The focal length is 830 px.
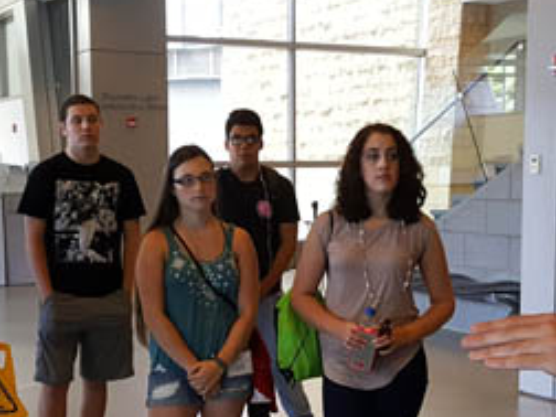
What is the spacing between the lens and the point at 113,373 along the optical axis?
3.86 meters

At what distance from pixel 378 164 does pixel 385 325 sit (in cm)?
60

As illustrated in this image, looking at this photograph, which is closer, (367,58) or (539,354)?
(539,354)

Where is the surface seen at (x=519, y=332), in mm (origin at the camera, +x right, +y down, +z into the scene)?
(295, 151, 1020)

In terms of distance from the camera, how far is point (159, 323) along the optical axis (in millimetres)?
2835

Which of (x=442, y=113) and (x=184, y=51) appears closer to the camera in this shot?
(x=442, y=113)

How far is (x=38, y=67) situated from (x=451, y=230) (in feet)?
18.5

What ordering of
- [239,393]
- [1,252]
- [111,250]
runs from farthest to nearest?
[1,252] → [111,250] → [239,393]

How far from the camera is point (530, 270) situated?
5414mm

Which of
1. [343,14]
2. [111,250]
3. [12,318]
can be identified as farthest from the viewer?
[343,14]

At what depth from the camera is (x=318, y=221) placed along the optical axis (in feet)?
9.89

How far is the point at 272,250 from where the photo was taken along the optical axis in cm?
425

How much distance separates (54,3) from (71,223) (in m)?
7.36

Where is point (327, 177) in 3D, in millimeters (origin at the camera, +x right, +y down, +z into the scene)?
(758, -475, 12710)

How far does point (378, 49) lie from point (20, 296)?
6.68 m

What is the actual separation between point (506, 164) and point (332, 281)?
525cm

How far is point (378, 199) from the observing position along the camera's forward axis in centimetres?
299

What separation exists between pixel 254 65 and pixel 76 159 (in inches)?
338

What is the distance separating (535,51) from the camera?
5.36 meters

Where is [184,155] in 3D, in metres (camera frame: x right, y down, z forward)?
(-0.34, -0.19, 2.99)

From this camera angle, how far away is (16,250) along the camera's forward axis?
33.0ft

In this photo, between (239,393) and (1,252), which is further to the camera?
(1,252)

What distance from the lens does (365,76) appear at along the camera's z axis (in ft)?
42.2
